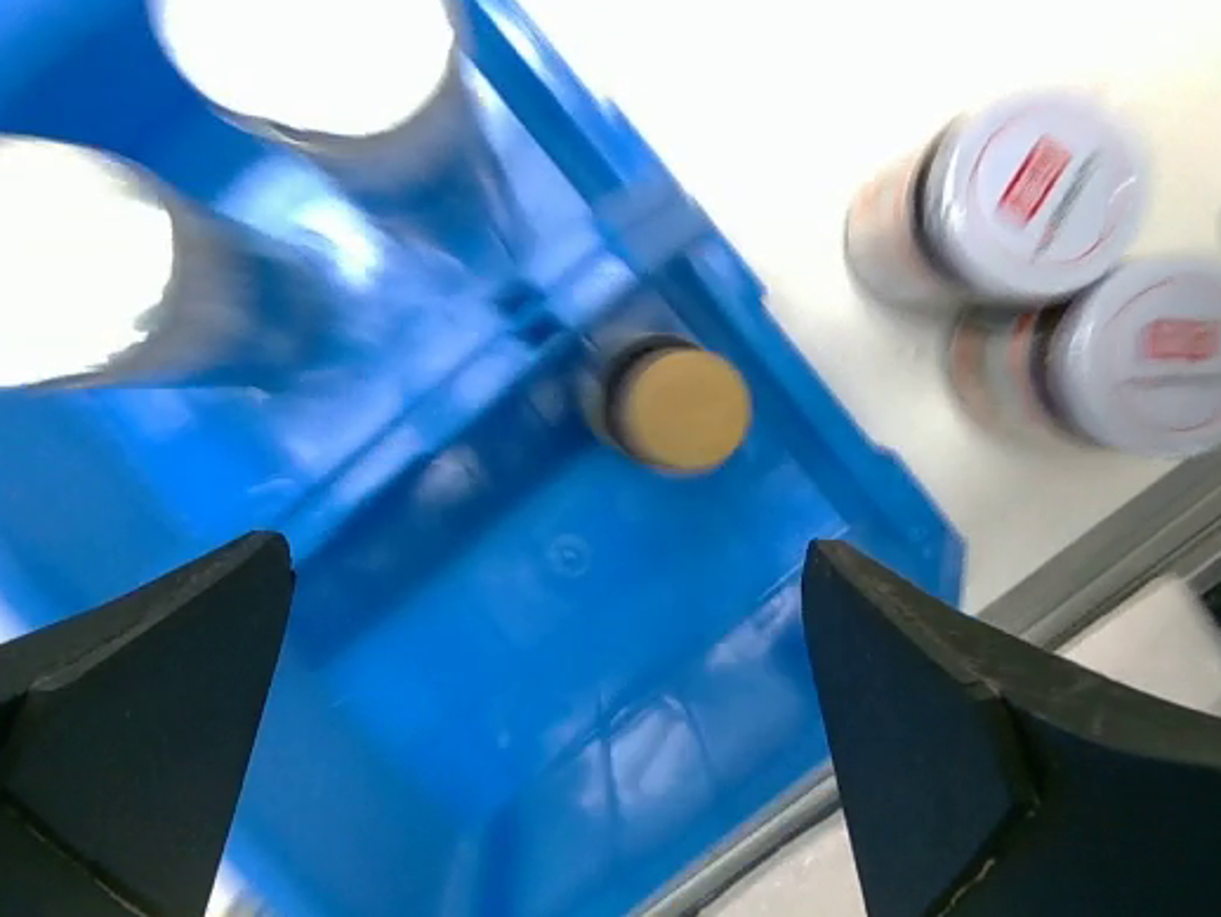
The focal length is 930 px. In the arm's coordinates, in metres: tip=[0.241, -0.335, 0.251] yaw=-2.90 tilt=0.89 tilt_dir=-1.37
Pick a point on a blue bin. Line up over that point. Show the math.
Blue bin: at (545, 658)
Where the gripper would land: (535, 499)
Error right in the image: about 0.004 m
Error up in the image: about -0.067 m
Image right, in the arm's axes = (cos(yaw), sin(yaw)) = (cos(-2.90), sin(-2.90)) = (-0.971, -0.239)
Image up, in the arm's axes = (-sin(yaw), cos(yaw)) = (0.239, -0.971)
Move = error right * image right + error up * image up = 0.004 * (-0.971, -0.239) + (-0.067) * (0.239, -0.971) = (-0.020, 0.064) m
New position = tip + move = (0.241, -0.335) + (-0.020, 0.064) = (0.221, -0.271) m
Length of the move = sqrt((-0.020)^2 + 0.064^2) = 0.067 m
Lined up before the move (within 0.02 m)? 0.067 >= 0.02, so no
